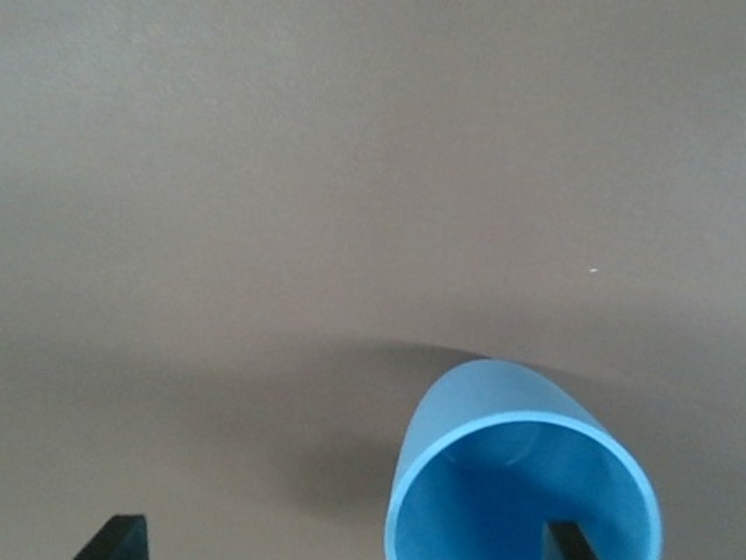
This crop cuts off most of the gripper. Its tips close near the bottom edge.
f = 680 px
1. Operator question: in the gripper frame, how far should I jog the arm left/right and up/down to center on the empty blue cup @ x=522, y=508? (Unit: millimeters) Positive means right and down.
63, 41
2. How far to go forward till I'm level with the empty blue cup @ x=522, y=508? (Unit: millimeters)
105
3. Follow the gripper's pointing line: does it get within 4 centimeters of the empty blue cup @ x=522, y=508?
No.
